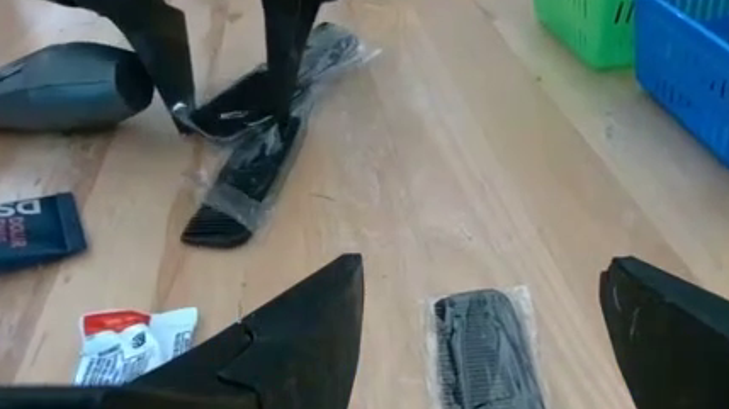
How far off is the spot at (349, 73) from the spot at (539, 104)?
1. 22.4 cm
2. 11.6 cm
2
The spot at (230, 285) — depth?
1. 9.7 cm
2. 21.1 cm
2
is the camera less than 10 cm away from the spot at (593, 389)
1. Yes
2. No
2
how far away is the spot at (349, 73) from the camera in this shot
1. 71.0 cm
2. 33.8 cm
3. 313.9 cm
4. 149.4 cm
2
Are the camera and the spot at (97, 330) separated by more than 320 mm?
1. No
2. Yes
1
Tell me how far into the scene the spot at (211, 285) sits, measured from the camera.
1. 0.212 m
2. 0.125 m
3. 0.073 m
1
